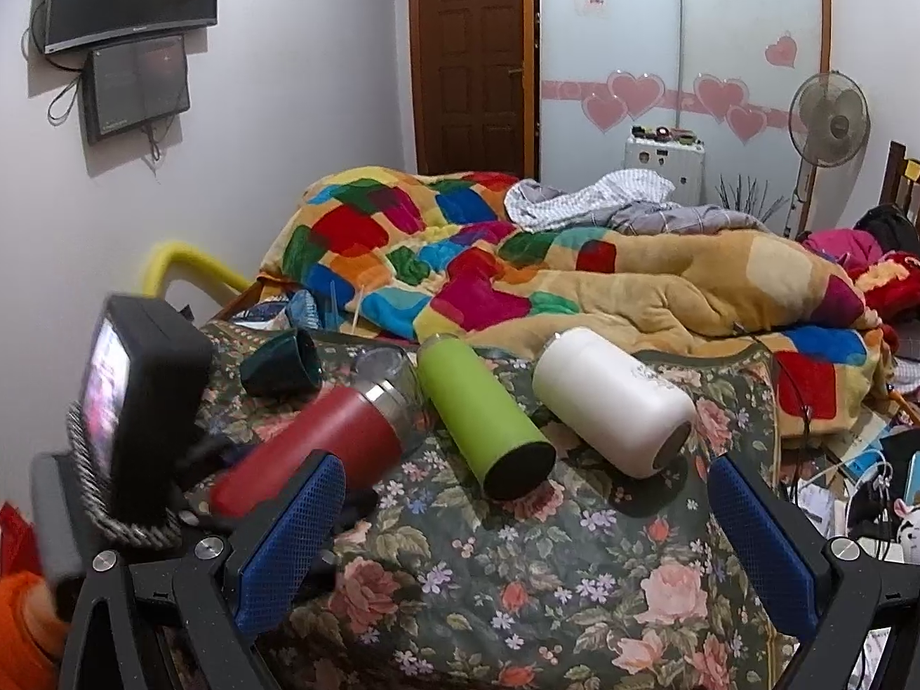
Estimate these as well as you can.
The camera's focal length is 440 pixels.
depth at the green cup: 14 inches
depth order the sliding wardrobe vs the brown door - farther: the brown door
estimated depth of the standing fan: 49 inches
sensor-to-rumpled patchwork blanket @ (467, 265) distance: 32 inches
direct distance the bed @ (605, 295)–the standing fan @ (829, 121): 56 inches
